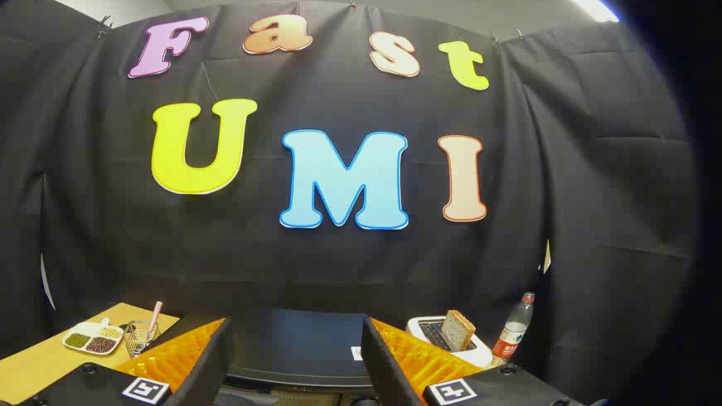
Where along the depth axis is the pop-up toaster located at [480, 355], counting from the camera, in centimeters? Its depth is about 33.4 cm.
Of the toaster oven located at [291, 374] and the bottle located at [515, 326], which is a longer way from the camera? The bottle lies farther out.
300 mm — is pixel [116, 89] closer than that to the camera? No
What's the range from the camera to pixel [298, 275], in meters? 0.649 m.
